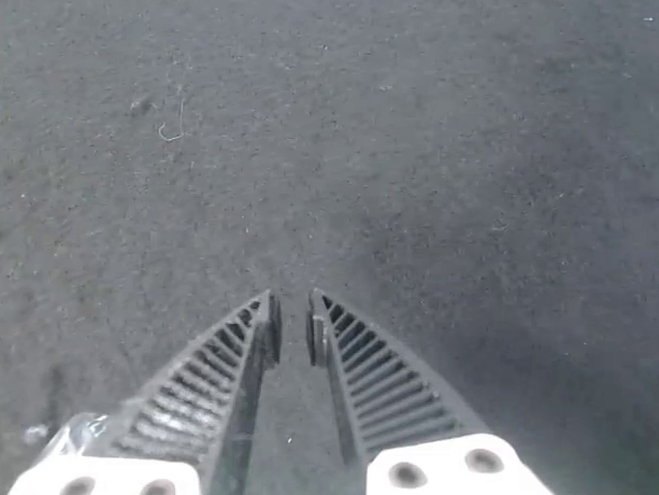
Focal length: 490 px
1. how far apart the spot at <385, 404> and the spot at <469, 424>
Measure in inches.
0.6 inches
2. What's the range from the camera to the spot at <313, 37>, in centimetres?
About 20.7 centimetres.
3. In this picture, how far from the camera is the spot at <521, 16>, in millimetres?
The depth is 190 millimetres.
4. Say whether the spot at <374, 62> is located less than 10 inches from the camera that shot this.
yes
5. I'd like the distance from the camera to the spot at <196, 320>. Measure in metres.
Roughly 0.185 metres.
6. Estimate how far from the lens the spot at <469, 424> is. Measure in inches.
The depth is 3.4 inches.
